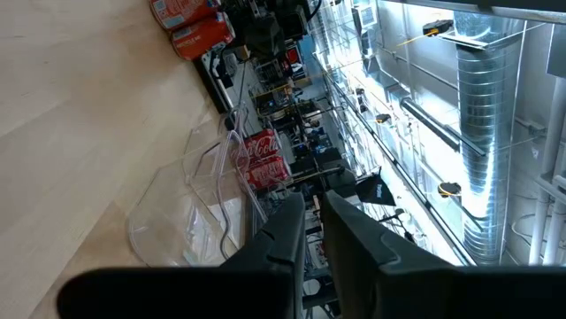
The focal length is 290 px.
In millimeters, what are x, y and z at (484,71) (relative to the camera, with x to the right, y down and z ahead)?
(1834, -792, 2553)

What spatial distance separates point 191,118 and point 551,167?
3.102 metres

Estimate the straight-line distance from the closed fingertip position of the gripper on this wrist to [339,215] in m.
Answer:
0.023

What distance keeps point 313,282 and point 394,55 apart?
3.455m

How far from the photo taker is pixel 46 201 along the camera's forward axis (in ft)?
0.704

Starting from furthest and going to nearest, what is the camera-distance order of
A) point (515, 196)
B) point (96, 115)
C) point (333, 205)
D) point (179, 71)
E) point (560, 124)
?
point (515, 196) > point (560, 124) > point (179, 71) > point (96, 115) > point (333, 205)

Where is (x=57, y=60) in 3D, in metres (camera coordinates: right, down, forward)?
(-0.208, -0.093, 0.268)

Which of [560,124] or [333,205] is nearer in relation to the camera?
[333,205]

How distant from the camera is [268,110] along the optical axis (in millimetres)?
4523

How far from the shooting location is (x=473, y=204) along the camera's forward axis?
10.633ft

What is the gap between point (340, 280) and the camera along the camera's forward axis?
88 mm

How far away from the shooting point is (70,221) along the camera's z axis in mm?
228

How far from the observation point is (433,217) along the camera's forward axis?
4.027 metres

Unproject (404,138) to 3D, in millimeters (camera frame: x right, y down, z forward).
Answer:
(1962, -334, 4494)

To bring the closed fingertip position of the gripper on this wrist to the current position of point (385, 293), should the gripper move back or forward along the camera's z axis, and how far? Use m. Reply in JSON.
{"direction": "back", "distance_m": 0.050}

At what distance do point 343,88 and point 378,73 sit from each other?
632 mm

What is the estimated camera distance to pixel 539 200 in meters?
2.596

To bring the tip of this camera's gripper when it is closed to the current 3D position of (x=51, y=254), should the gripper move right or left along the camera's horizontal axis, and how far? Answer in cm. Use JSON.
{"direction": "left", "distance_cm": 17.4}

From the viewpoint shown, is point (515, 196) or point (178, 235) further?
point (515, 196)

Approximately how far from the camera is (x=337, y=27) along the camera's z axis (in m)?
4.727

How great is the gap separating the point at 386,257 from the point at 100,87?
0.350 m

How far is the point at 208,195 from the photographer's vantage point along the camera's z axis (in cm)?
49.5

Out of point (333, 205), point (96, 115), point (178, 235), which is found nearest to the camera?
point (333, 205)

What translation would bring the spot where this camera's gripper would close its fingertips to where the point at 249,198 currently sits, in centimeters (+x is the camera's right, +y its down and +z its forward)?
(-8.3, 7.8, 61.0)

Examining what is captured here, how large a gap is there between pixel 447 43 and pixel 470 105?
939 mm

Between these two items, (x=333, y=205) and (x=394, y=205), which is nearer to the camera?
(x=333, y=205)

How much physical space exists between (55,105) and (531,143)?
3486mm
